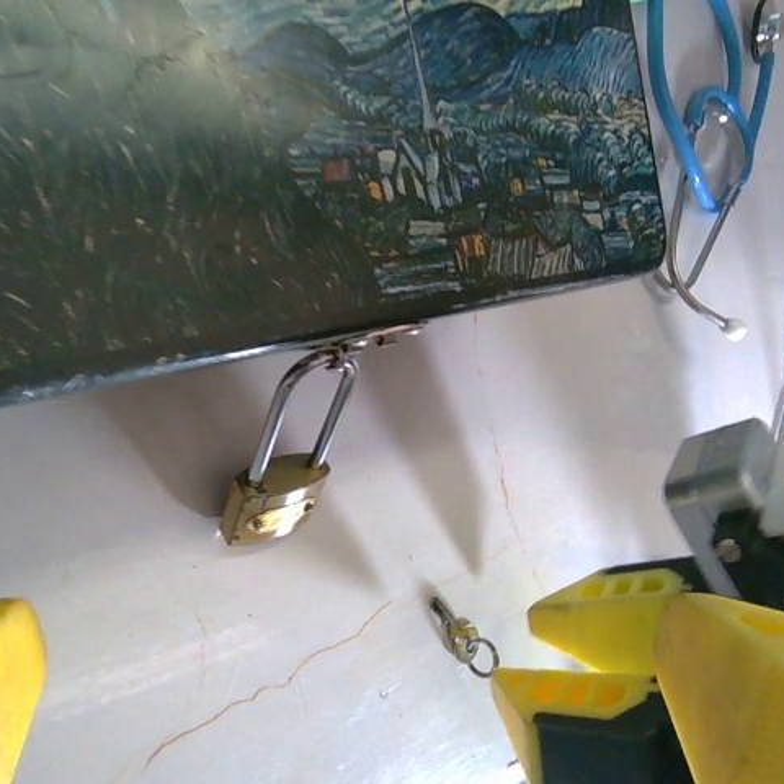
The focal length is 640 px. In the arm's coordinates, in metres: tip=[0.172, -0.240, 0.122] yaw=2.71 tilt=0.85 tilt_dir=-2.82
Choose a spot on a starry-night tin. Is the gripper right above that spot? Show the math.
Starry-night tin: pixel (222, 164)
Where the gripper would land: (99, 548)
Gap right in the picture ≈ -0.009 m (measured parallel to the ground, though from here the point appears right of the landing spot)
Gap up in the picture ≈ 0.075 m
Picture right, in the arm's axes = (cos(yaw), sin(yaw)) = (cos(2.71), sin(2.71)) = (-0.908, 0.418)
Picture up, in the arm's axes = (-sin(yaw), cos(yaw)) = (-0.418, -0.908)
Move = gap right × picture right + gap up × picture up = -0.009 × (-0.908, 0.418) + 0.075 × (-0.418, -0.908) = (-0.023, -0.072) m
Goal = tip + move = (0.172, -0.240) + (-0.023, -0.072) = (0.149, -0.312) m
Length of the move = √((-0.023)² + (-0.072)²) = 0.076 m
Lined up (within 0.02 m)? 0.076 ≥ 0.02, so no
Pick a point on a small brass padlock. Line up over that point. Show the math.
Small brass padlock: pixel (276, 500)
Where the gripper would land: (99, 548)
Gap right in the picture ≈ 0.043 m
Gap up in the picture ≈ 0.012 m
Picture right, in the arm's axes = (cos(yaw), sin(yaw)) = (cos(2.71), sin(2.71)) = (-0.908, 0.418)
Picture up, in the arm's axes = (-sin(yaw), cos(yaw)) = (-0.418, -0.908)
Move = gap right × picture right + gap up × picture up = 0.043 × (-0.908, 0.418) + 0.012 × (-0.418, -0.908) = (-0.044, 0.007) m
Goal = tip + move = (0.172, -0.240) + (-0.044, 0.007) = (0.128, -0.233) m
Length of the move = √((-0.044)² + 0.007²) = 0.045 m
Lined up to begin with (within 0.02 m)? 0.045 ≥ 0.02, so no
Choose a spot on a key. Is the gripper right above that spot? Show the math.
Key: pixel (454, 624)
Where the gripper would land: (99, 548)
Gap right in the picture ≈ 0.141 m
Gap up in the picture ≈ -0.045 m
Picture right, in the arm's axes = (cos(yaw), sin(yaw)) = (cos(2.71), sin(2.71)) = (-0.908, 0.418)
Picture up, in the arm's axes = (-sin(yaw), cos(yaw)) = (-0.418, -0.908)
Move = gap right × picture right + gap up × picture up = 0.141 × (-0.908, 0.418) + (-0.045) × (-0.418, -0.908) = (-0.109, 0.100) m
Goal = tip + move = (0.172, -0.240) + (-0.109, 0.100) = (0.063, -0.140) m
Length of the move = √((-0.109)² + 0.100²) = 0.148 m
Lined up (within 0.02 m)? 0.148 ≥ 0.02, so no
